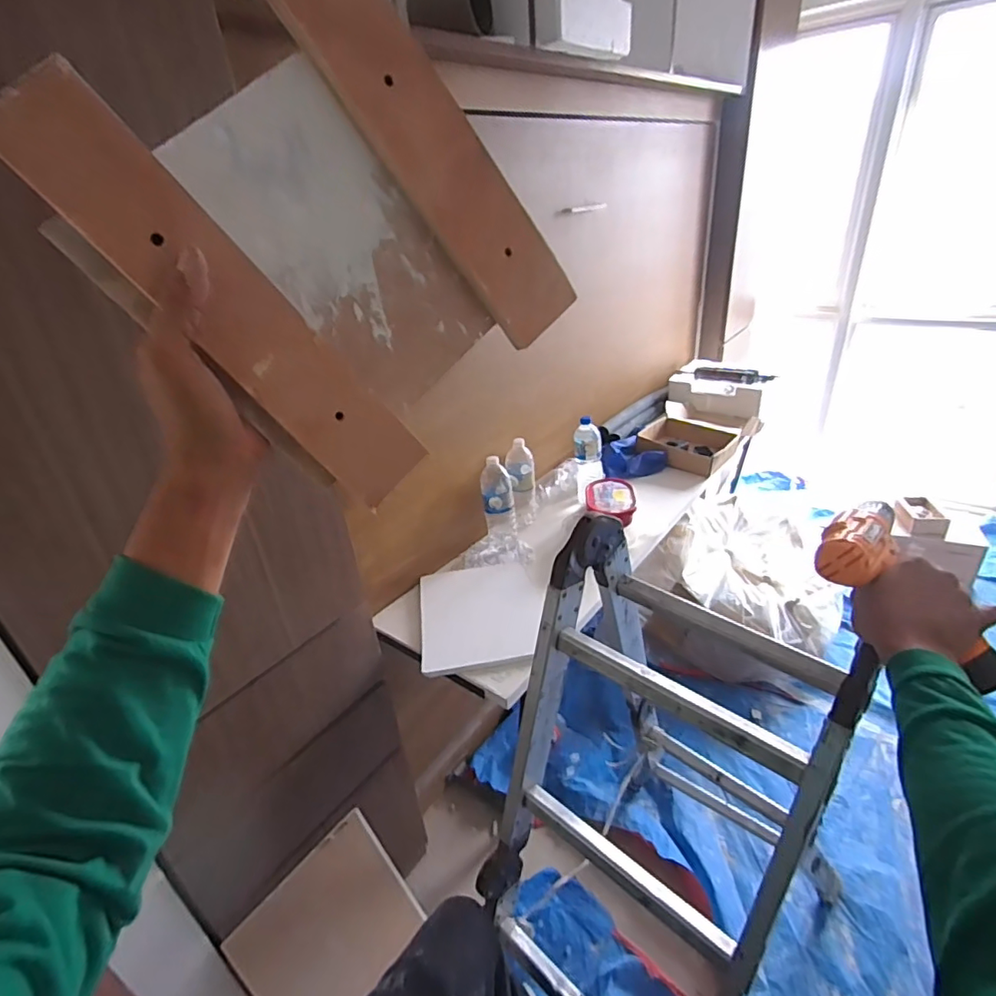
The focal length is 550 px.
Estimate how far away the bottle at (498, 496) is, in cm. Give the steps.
Edges: (492, 455), (503, 536)
True size ≈ 21.5 cm
Size in pixels = √((503 - 492)² + (536 - 455)²) = 82 px
Depth = focal length · true size / size in pixels = 550 · 21.5 / 82 = 144.2 cm
